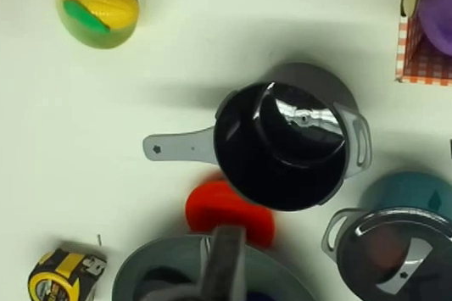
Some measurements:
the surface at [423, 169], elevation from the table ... 0.000 m
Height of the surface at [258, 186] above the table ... 0.069 m
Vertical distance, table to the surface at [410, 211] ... 0.093 m
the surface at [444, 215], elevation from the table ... 0.083 m
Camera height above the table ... 0.528 m
